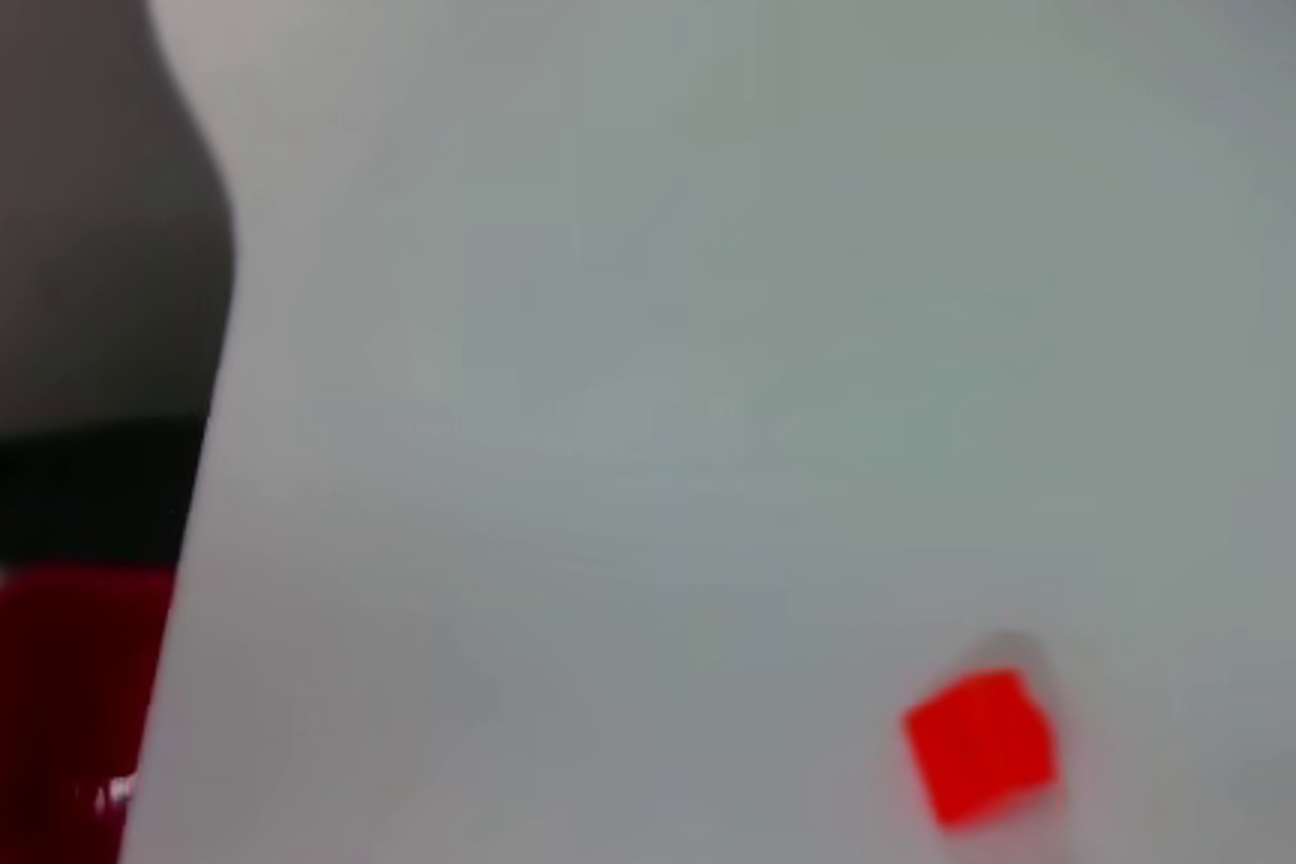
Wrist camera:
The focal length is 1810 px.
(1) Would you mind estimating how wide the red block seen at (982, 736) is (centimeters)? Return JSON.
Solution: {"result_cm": 1.8}
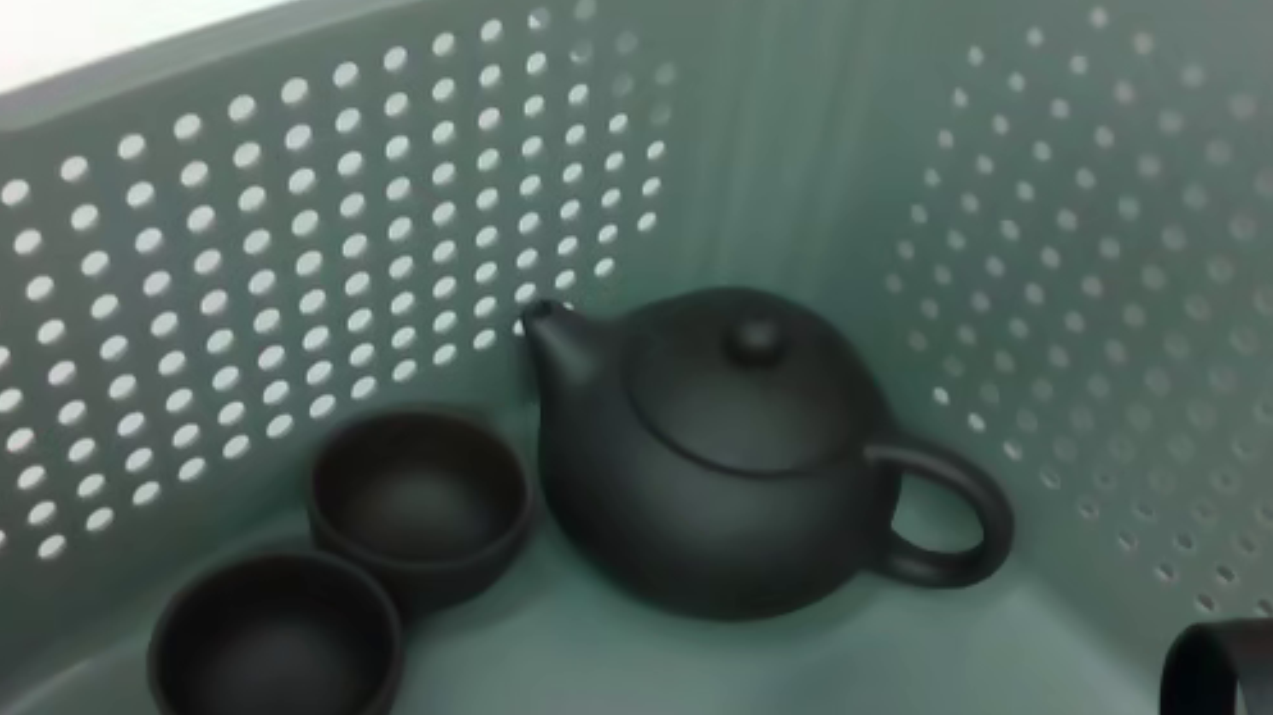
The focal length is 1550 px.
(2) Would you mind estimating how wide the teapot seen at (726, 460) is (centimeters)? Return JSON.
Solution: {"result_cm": 8.7}
